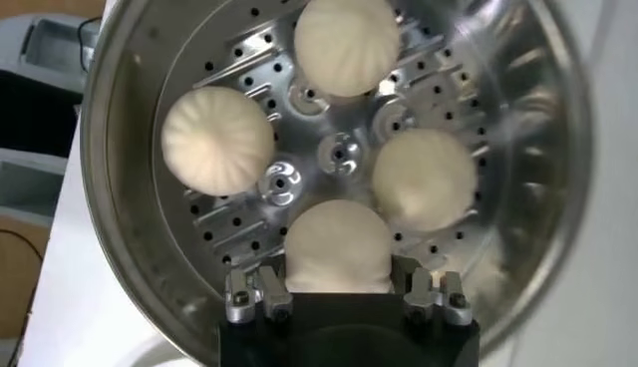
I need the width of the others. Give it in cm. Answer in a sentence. My estimate is 7.1cm.
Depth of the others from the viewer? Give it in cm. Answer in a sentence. It's roughly 20.8cm from the lens.
